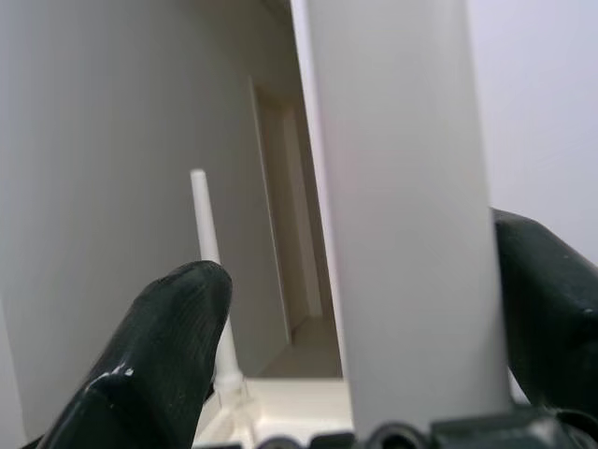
What's the z-distance of the spot at (353, 152) from the camera in cm? Round it.
7 cm
How far does the spot at (353, 152) sit from the spot at (461, 379) in cm? Round it.
4 cm
Can you estimate how far the spot at (197, 295) is from the spot at (430, 231) in cm? Round it.
5 cm
For this image, determine the depth of the spot at (369, 406). Give it in cm. Round it.
7 cm
